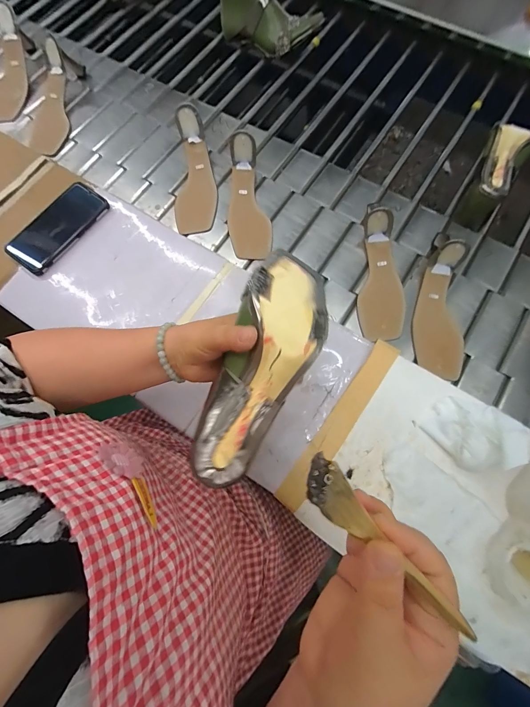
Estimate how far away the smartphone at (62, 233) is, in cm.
49.4
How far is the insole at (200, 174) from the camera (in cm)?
56.7
